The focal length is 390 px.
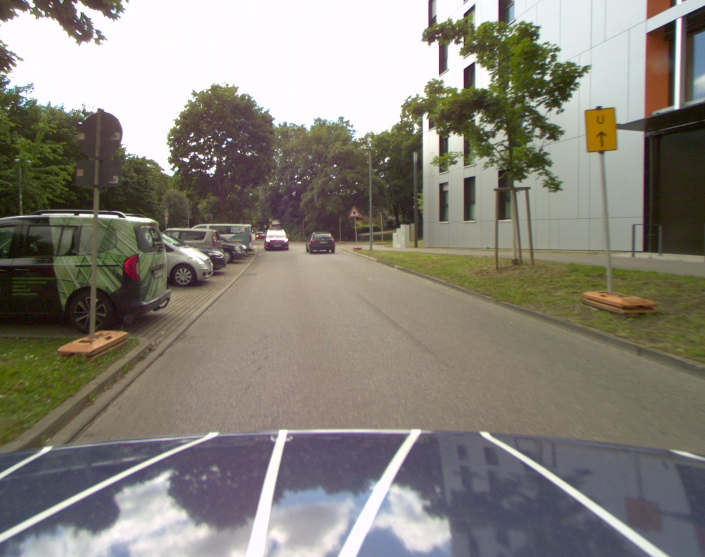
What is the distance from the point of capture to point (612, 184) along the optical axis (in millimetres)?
13639

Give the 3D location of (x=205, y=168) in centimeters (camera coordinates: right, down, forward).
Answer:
(-1018, -751, 2489)

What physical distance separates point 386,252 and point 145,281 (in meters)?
15.3

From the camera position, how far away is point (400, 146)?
54.9 m

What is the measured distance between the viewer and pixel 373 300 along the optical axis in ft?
28.7

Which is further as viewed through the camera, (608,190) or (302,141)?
(302,141)

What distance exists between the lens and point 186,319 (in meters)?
7.06

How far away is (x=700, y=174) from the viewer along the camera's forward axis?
11.5 meters

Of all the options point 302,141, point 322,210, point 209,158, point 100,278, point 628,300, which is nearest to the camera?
point 100,278

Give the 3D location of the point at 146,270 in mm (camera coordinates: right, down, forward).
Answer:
(-3234, -104, 5679)

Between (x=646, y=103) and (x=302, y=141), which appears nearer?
(x=646, y=103)

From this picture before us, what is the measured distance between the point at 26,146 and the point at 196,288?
29.3ft

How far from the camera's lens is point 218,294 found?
32.7ft

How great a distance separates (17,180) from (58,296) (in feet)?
37.7

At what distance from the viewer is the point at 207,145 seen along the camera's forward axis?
85.1 ft

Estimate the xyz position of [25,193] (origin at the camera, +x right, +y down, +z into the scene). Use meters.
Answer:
(-12.22, -3.08, 12.47)

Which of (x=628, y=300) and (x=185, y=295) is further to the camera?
(x=185, y=295)

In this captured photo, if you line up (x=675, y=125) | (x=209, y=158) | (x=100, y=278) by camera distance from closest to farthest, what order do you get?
(x=100, y=278) < (x=675, y=125) < (x=209, y=158)

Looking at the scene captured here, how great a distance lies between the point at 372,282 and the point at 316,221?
4166cm

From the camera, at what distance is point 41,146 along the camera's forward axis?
48.2 feet

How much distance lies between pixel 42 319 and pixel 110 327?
3.16 feet

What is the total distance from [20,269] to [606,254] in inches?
555

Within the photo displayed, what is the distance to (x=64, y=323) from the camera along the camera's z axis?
5106mm
